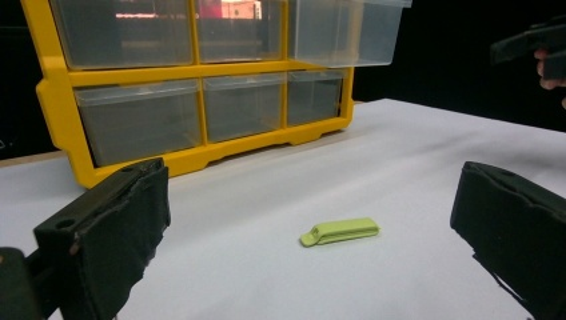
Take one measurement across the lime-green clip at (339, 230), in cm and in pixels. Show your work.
Physical span ≈ 6.0 cm
Edges: (302, 237), (375, 224)
Span in pixels = √((375 - 302)² + (237 - 224)²) = 74 px
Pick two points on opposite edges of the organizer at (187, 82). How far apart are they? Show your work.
Physical span ≈ 39.1 cm
Edges: (38, 94), (350, 94)
Span in pixels = 350 - 38 = 312 px
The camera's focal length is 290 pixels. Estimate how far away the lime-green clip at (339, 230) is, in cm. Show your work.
Depth = focal length × physical span / span in pixels = 290 × 6.0 / 74 = 23.5 cm
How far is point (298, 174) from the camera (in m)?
0.341
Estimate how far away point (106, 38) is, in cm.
26.2
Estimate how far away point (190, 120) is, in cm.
33.4
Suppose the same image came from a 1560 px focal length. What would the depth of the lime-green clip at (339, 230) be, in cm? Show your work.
Depth = focal length × physical span / span in pixels = 1560 × 6.0 / 74 = 126.5 cm
